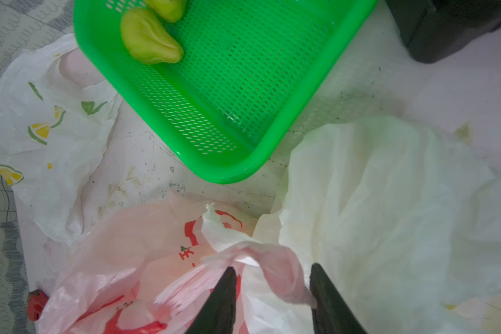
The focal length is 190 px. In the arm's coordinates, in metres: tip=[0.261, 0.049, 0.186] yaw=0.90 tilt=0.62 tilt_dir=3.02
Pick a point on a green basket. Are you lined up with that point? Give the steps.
Green basket: at (221, 103)
Where the gripper would land if it went straight down: (316, 215)
Gap right in the picture ≈ -0.145 m
Gap up in the picture ≈ 0.155 m
Picture right, in the arm's axes = (cos(yaw), sin(yaw)) = (cos(0.90), sin(0.90)) = (0.622, 0.783)
Picture up, in the arm's axes = (-sin(yaw), cos(yaw)) = (-0.783, 0.622)
Move = gap right × picture right + gap up × picture up = -0.145 × (0.622, 0.783) + 0.155 × (-0.783, 0.622) = (-0.212, -0.017) m
New position = tip + move = (0.261, 0.049) + (-0.212, -0.017) = (0.049, 0.032) m
Length of the move = √((-0.212)² + (-0.017)²) = 0.213 m
Lined up (within 0.02 m)? 0.213 ≥ 0.02, so no
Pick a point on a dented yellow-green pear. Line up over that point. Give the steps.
Dented yellow-green pear: at (151, 45)
Where the gripper would land if it went straight down: (316, 215)
Gap right in the picture ≈ -0.240 m
Gap up in the picture ≈ 0.235 m
Picture right, in the arm's axes = (cos(yaw), sin(yaw)) = (cos(0.90), sin(0.90)) = (0.622, 0.783)
Picture up, in the arm's axes = (-sin(yaw), cos(yaw)) = (-0.783, 0.622)
Move = gap right × picture right + gap up × picture up = -0.240 × (0.622, 0.783) + 0.235 × (-0.783, 0.622) = (-0.333, -0.042) m
New position = tip + move = (0.261, 0.049) + (-0.333, -0.042) = (-0.072, 0.007) m
Length of the move = √((-0.333)² + (-0.042)²) = 0.336 m
Already lined up (within 0.02 m)? 0.336 ≥ 0.02, so no
